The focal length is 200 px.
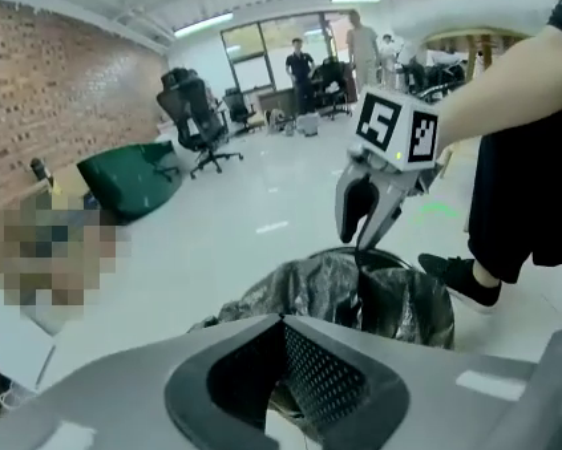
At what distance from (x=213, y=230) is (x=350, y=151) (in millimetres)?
1064

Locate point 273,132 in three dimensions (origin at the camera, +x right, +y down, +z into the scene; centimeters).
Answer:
(-15.0, -179.1, 362.7)

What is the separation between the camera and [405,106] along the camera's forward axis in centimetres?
15.5

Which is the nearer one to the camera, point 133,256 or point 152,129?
point 133,256

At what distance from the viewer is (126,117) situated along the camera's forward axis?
2236 millimetres

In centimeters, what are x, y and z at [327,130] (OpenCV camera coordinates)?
(69.8, -140.9, 278.3)

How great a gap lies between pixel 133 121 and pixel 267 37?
13.039ft

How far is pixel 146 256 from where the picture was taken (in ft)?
3.64

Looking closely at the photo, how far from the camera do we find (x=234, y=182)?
5.905 ft

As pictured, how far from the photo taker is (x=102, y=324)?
70.7 cm

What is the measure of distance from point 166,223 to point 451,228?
1.77 m

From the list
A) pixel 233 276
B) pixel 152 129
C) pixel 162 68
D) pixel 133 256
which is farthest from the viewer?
pixel 162 68

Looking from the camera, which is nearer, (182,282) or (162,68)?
(182,282)

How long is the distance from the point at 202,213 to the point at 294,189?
69.3cm

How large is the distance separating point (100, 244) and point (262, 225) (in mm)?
1193

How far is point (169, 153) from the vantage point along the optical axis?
81.58 inches

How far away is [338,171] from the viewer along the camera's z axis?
56.95 inches

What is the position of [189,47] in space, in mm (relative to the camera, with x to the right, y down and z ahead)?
(-2320, -4531, 3769)

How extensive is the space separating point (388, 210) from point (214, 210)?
1325 millimetres

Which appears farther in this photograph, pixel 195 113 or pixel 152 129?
pixel 152 129

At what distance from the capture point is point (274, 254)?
2.858 feet

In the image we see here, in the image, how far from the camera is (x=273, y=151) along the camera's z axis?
2.40 metres

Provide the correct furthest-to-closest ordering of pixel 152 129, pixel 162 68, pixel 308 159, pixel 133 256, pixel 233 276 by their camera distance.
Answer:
1. pixel 162 68
2. pixel 152 129
3. pixel 308 159
4. pixel 133 256
5. pixel 233 276
